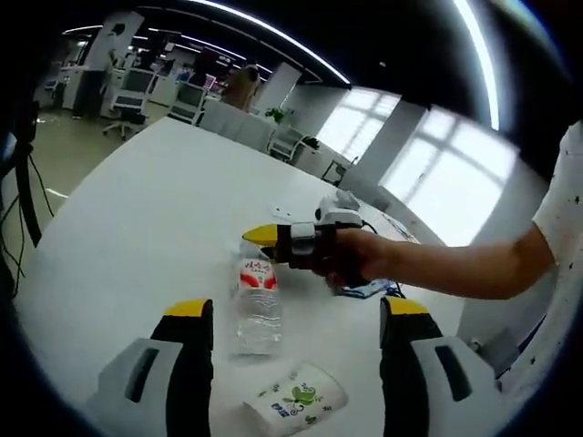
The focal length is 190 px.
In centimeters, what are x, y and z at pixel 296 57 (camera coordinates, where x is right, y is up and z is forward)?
(-0.7, 429.2, 387.9)

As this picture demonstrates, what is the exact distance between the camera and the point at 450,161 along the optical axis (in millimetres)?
1958

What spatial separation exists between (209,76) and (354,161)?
297.1cm

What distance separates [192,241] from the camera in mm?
268

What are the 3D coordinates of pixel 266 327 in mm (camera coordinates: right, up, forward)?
(-33, -120, 181)

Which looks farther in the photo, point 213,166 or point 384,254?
point 213,166

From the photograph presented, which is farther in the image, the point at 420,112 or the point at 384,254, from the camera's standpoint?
the point at 420,112

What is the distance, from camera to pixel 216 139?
764 millimetres

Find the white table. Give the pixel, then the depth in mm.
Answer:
[138, 209], 236 mm

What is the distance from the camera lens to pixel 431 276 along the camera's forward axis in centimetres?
22.2

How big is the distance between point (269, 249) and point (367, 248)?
14.1 centimetres

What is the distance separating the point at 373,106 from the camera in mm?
3286

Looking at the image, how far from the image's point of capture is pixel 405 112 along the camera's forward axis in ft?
8.542

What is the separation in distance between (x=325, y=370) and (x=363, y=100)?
4568mm

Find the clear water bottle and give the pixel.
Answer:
(256, 305)

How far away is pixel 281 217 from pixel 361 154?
129.62 inches

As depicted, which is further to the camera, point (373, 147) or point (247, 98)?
point (373, 147)

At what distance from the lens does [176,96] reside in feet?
6.114

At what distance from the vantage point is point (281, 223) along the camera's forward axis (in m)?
0.477
